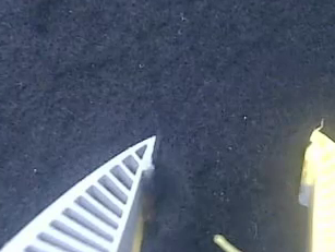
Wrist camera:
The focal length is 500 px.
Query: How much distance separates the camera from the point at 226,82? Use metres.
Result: ~0.190 m.
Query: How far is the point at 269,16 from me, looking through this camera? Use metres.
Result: ~0.204 m.
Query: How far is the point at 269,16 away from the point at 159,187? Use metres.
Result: ~0.087 m.
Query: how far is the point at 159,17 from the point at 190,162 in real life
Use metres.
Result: ~0.061 m.
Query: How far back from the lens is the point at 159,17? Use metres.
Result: ~0.197 m.
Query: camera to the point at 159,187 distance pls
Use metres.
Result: ~0.173 m.
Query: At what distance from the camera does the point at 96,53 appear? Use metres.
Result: ~0.187 m.
